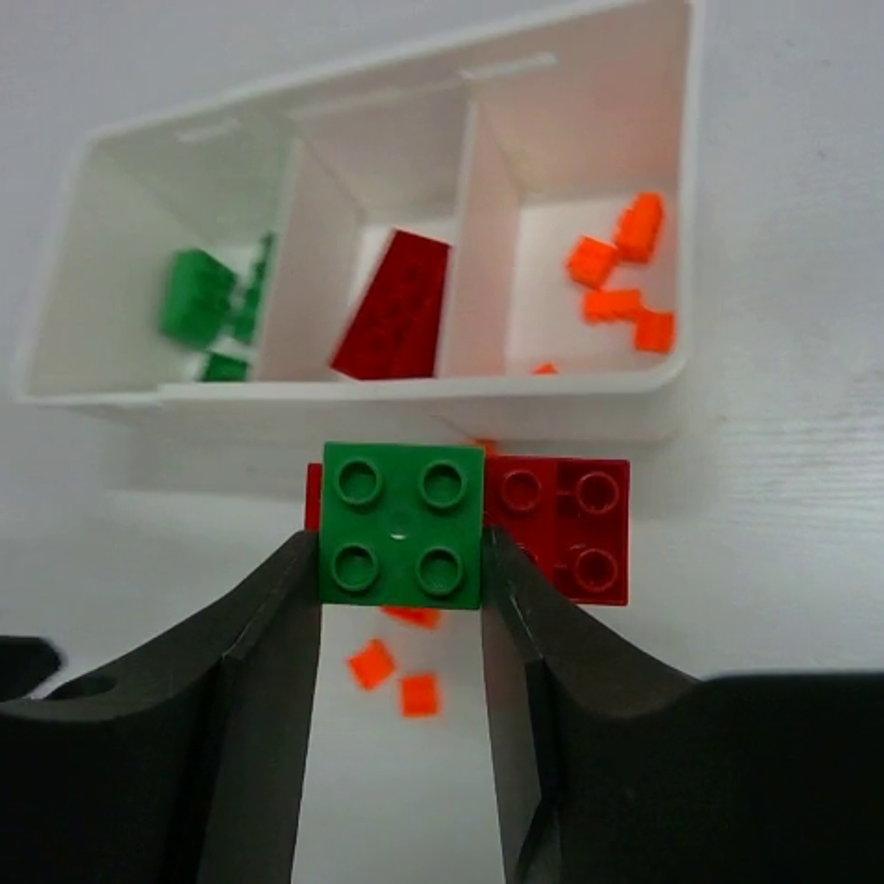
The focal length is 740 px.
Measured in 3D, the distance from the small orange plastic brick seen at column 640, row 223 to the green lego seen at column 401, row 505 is 21.0 cm.
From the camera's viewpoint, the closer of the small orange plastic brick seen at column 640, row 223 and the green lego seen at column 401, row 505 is the green lego.
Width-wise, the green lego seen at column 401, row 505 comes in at 3.0 cm.
